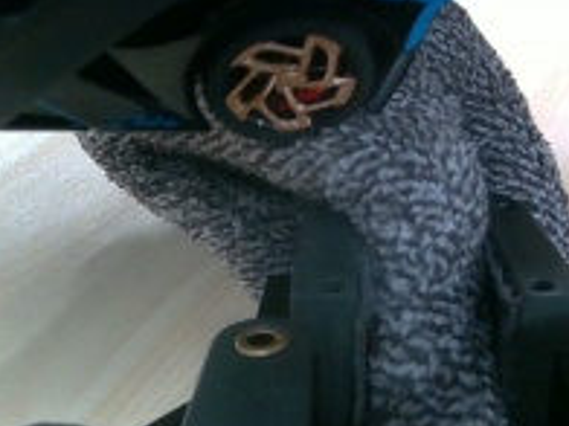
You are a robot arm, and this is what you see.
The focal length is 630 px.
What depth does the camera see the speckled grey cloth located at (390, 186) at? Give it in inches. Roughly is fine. Depth: 3 inches.
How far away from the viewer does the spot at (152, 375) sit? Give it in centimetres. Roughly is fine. Around 15 centimetres.
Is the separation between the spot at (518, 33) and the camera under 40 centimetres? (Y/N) Y.
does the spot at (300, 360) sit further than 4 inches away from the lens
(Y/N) N.
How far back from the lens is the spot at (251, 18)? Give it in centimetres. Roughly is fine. Roughly 7 centimetres from the viewpoint.
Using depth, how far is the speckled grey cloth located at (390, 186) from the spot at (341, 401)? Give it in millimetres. About 30 millimetres, straight-line.
